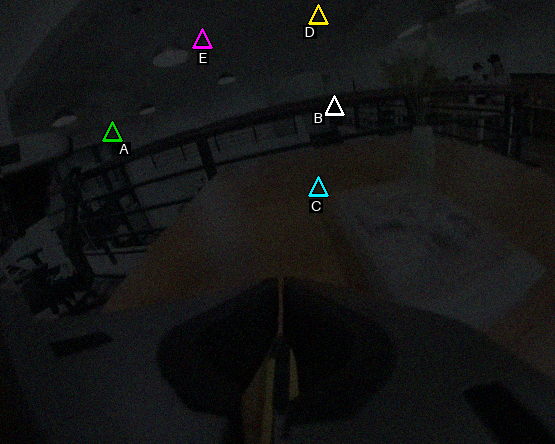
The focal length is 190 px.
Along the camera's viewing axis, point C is 1.6 feet out.
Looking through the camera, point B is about 2.8 feet away.
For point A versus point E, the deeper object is point A.
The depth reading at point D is 10.2 feet.
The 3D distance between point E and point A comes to 13.0 feet.
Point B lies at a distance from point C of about 2.2 feet.
